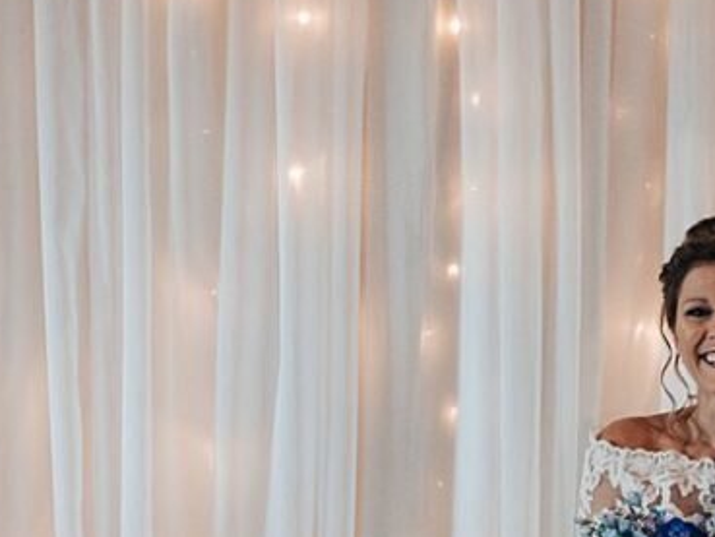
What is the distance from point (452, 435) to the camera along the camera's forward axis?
375 cm

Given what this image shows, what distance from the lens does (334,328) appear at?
3654mm

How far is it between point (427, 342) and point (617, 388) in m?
0.38

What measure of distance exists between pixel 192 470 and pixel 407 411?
44 cm

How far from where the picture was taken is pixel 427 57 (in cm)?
372

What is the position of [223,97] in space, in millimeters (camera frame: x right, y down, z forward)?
(-266, -341, 3697)

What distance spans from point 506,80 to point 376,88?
256 mm

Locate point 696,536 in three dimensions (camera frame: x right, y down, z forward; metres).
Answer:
(0.49, 0.39, 2.79)

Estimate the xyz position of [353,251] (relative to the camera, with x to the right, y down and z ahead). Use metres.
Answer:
(-0.01, -0.03, 3.67)

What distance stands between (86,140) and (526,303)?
0.92m

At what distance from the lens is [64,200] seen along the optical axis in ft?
11.9

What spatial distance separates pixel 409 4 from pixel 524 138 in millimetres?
351

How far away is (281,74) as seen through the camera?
3.67 meters

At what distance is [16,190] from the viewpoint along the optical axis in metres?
3.62

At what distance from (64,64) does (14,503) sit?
2.85 feet

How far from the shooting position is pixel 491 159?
370cm

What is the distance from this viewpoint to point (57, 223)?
3.60 m

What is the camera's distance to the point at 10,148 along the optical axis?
361 centimetres
